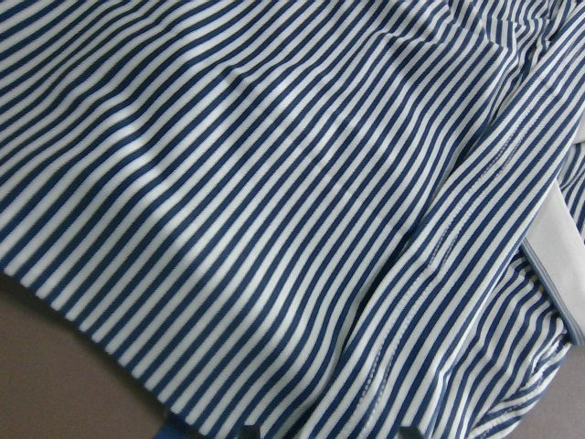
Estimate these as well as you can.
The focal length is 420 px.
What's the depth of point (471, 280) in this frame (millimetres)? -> 203 mm
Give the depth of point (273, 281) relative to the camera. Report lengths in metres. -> 0.175 m
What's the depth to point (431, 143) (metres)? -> 0.228 m
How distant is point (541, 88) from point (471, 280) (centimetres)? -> 13.8 cm
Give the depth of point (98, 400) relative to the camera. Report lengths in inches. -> 6.0 in
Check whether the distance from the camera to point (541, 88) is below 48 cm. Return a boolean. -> true
